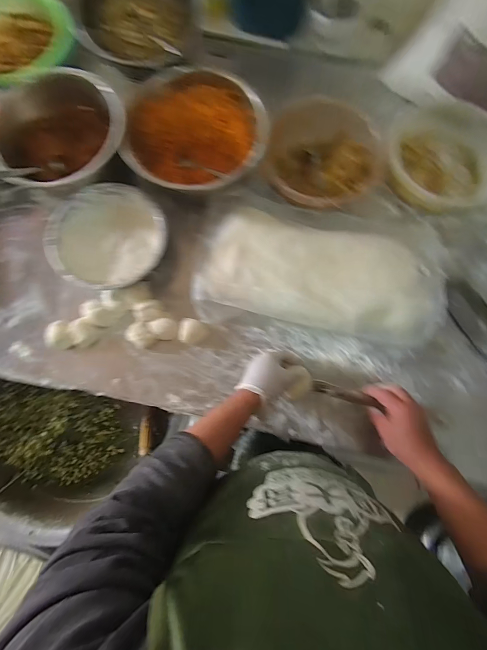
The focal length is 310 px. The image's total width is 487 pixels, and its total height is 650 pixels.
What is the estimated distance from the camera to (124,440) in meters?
0.967

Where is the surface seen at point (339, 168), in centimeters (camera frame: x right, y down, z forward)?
(19.9, -32.5, 64.0)

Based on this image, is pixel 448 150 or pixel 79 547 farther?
pixel 448 150

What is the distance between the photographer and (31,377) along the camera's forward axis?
0.661 meters

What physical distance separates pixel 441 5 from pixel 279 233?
0.585m

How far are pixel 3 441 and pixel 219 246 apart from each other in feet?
2.704

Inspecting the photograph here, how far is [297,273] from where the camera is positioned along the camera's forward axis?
1.982 ft

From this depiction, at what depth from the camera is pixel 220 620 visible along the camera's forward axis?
20.1 centimetres

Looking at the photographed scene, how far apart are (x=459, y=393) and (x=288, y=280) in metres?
0.426

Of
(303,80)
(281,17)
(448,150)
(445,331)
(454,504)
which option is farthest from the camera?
(303,80)

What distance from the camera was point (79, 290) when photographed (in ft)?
2.210

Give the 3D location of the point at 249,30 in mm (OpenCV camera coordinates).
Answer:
(17, -766, 805)

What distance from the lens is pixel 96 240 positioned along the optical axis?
639 mm

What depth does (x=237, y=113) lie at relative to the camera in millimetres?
661

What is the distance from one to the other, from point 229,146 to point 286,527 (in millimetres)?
741

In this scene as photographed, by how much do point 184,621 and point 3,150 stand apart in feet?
2.649

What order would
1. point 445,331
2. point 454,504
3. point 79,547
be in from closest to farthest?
point 79,547, point 454,504, point 445,331

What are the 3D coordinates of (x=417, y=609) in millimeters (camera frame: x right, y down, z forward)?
(122, 199, 217)

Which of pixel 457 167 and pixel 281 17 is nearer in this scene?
pixel 457 167

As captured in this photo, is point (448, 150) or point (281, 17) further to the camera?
point (281, 17)

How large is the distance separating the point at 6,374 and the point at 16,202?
38.6 centimetres

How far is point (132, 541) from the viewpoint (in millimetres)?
306

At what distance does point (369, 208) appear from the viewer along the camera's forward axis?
26.78 inches
